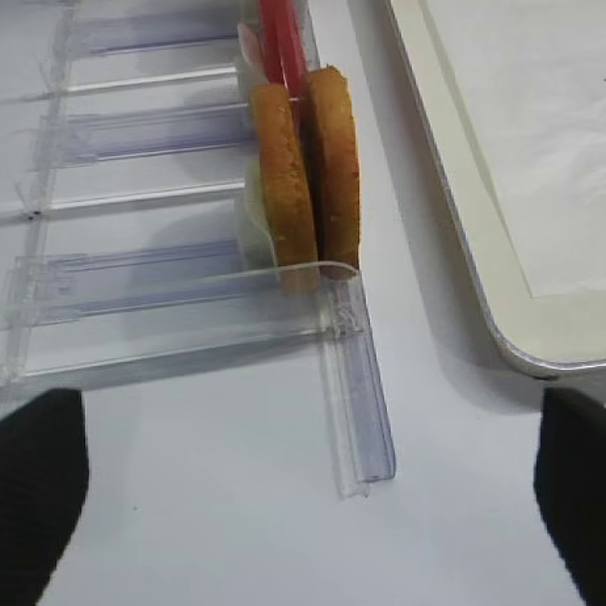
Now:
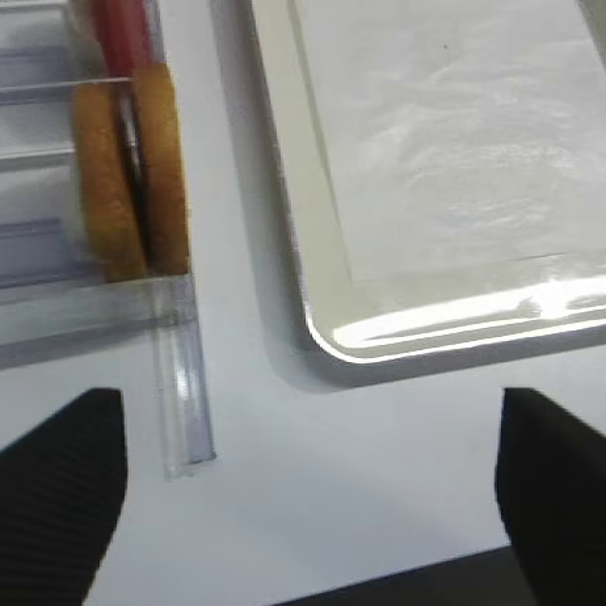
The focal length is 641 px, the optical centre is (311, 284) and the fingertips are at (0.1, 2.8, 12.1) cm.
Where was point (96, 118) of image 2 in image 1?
[275, 99]
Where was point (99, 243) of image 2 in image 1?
[274, 215]
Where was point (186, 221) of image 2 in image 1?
[358, 199]
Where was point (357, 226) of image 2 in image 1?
[532, 241]
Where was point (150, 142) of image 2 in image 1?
[324, 118]
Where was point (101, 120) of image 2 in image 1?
[279, 100]
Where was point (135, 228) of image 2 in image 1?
[310, 203]
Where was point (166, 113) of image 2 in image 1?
[340, 94]
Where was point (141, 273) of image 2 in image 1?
[312, 256]
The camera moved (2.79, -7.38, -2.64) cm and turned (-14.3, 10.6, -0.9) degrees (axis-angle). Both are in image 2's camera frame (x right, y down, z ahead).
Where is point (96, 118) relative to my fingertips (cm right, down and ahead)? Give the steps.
Match in image 1: (275, 99)
Lens distortion: small
Corrected for the turn = (275, 99) rotated by (14.3, -10.6, 0.9) degrees = (146, -103)
Shift in y = -103 − 118 = -221 px
Pixels from centre = -103 − 284 = -387 px
Depth = (focal length × move down − pixels from centre × move ahead) / shift = (641 × (-7.38) − (-387) × (-2.64)) / (-221) = (-4730.58 − 1021.68) / (-221) = -5752.26 / (-221) = 26.0 cm
Right of the camera = (x − centre x) × depth / focal length = (96 − 311) × 26.0 / 641 = -8.7 cm
Down from the camera = (y − centre y) × depth / focal length = (118 − 284) × 26.0 / 641 = -6.7 cm
Offset = (right, down, depth) − fingertips = (-8.7, -6.7, 26.0) − (0.1, 2.8, 12.1) = (-8.8, -9.5, 13.9) cm
Is that point where the fingertips would close? no
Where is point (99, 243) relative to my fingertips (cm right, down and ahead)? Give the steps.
Match in image 1: (274, 215)
Lens distortion: small
Corrected for the turn = (274, 215) rotated by (14.3, -10.6, 0.9) degrees = (148, 38)
Shift in y = 38 − 243 = -205 px
Pixels from centre = 38 − 284 = -246 px
Depth = (focal length × move down − pixels from centre × move ahead) / shift = (641 × (-7.38) − (-246) × (-2.64)) / (-205) = (-4730.58 − 649.44) / (-205) = -5380.02 / (-205) = 26.2 cm
Right of the camera = (x − centre x) × depth / focal length = (99 − 311) × 26.2 / 641 = -8.7 cm
Down from the camera = (y − centre y) × depth / focal length = (243 − 284) × 26.2 / 641 = -1.7 cm
Offset = (right, down, depth) − fingertips = (-8.7, -1.7, 26.2) − (0.1, 2.8, 12.1) = (-8.8, -4.5, 14.1) cm
Is that point where the fingertips would close? no
